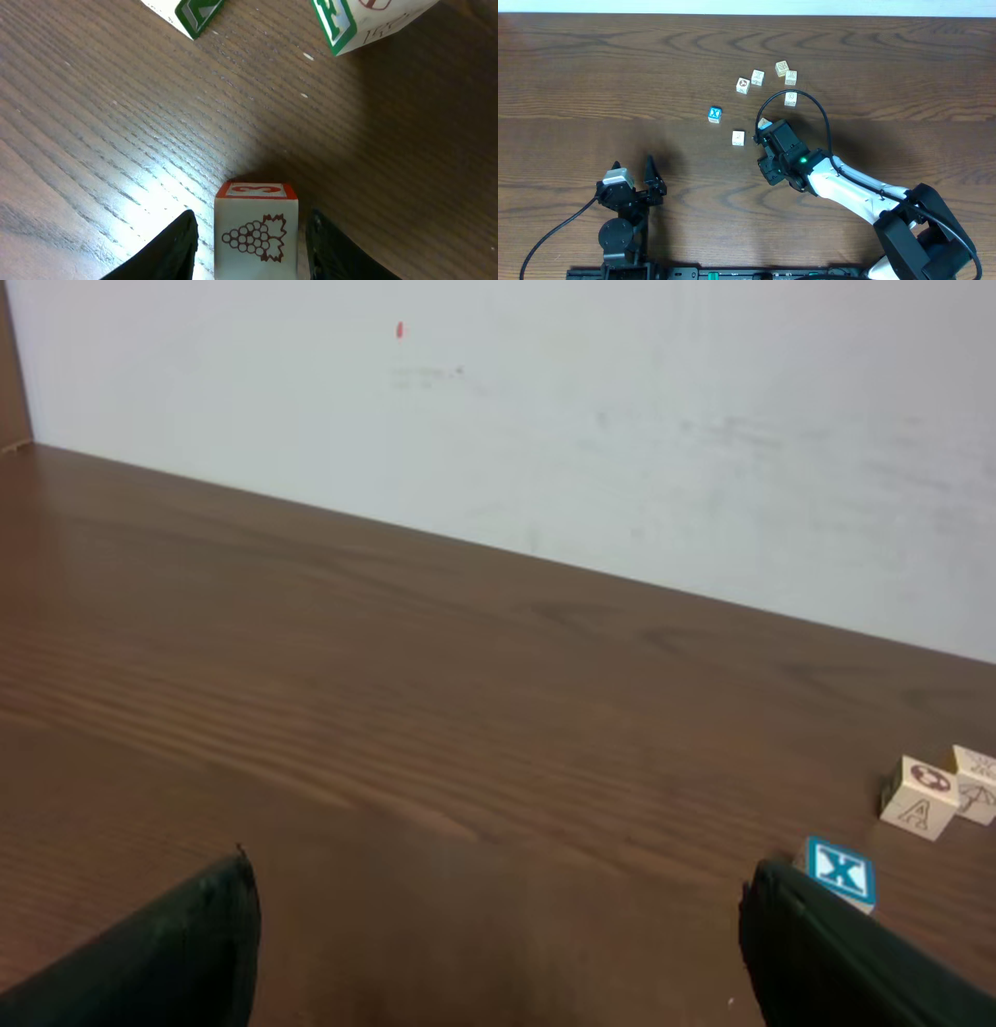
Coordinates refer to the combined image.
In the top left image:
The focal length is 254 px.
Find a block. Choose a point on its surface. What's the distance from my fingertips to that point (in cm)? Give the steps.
Where the fingertips would meet: pixel (246, 231), depth ≈ 9.5 cm
Block: pixel (257, 227), depth ≈ 8.6 cm
Ahead = object depth - fingertip depth = 8.6 - 9.5 = -0.9 cm
Right of the fingertips ≈ 0.4 cm
Down from the fingertips ≈ -0.4 cm
Distance = √(ahead² + right² + down²) = √((-0.9)² + 0.4² + (-0.4)²) = 1.1 cm
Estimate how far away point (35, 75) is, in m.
0.124
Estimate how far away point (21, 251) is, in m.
0.125
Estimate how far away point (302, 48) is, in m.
0.116
